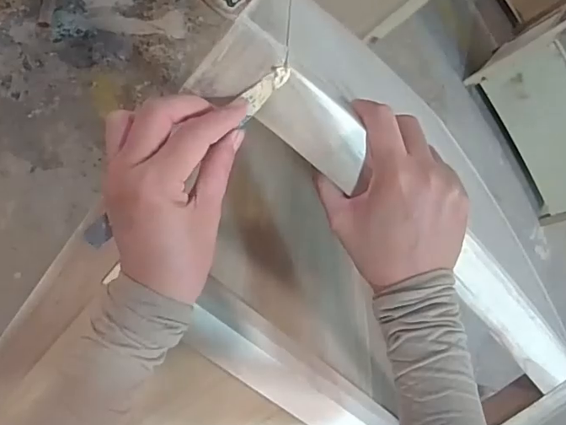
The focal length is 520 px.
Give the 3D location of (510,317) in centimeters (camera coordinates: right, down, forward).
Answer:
(18.8, 7.8, 38.4)

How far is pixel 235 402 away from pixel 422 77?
6.792ft

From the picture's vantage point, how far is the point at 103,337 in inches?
10.90

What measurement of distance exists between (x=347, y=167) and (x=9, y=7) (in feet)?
4.203

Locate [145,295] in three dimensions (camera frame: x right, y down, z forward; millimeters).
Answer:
(-77, 48, 284)

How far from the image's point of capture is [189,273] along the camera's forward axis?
292 mm

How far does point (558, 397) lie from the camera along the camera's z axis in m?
0.430

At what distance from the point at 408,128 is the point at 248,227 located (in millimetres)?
254

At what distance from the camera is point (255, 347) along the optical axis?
41.4cm

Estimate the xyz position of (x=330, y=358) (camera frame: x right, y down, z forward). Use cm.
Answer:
(5.1, 14.0, 49.3)

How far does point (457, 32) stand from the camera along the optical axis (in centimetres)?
227.2

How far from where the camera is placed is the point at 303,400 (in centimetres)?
44.1

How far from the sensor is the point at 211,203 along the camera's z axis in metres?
0.299

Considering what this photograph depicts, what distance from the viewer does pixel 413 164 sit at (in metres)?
0.312

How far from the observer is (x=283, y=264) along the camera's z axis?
55.1 centimetres
